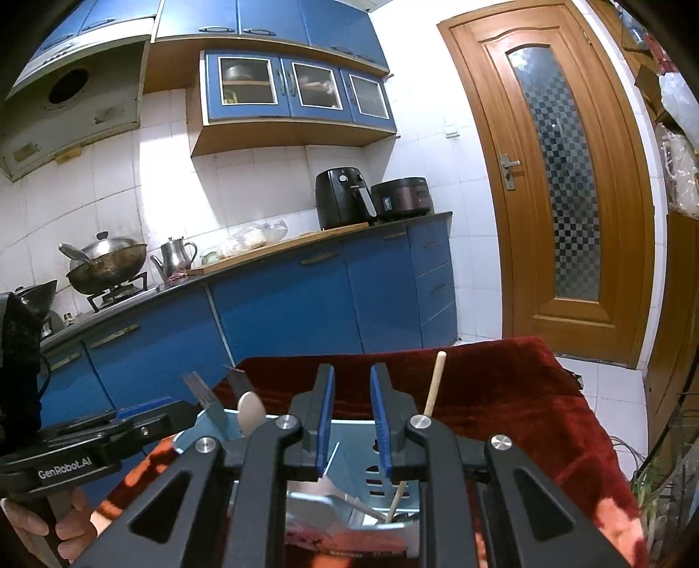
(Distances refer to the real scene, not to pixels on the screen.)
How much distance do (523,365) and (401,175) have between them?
4.729 feet

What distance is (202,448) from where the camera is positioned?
6.0 centimetres

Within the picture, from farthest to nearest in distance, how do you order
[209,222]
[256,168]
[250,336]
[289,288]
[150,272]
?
[256,168] > [209,222] > [150,272] > [289,288] > [250,336]

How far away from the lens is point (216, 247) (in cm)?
104.0

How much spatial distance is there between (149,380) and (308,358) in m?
0.444

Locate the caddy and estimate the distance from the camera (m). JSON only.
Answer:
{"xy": [349, 437], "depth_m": 0.173}

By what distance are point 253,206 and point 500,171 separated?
1211 millimetres

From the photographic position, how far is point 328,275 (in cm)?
87.7

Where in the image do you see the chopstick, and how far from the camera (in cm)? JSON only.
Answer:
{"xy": [434, 384], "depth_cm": 14.6}

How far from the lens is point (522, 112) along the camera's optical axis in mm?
819

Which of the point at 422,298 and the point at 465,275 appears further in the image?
the point at 465,275

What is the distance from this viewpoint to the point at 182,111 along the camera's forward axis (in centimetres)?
83.4

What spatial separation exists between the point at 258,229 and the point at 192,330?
476 mm

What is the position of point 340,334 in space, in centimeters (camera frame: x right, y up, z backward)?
(-3.4, -10.7, -93.6)

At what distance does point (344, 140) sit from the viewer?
1361 millimetres

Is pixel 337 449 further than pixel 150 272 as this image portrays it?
No

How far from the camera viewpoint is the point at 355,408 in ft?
1.086

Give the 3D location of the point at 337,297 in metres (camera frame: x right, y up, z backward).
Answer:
(-0.043, 0.019, -0.912)

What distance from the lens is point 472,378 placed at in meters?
0.327
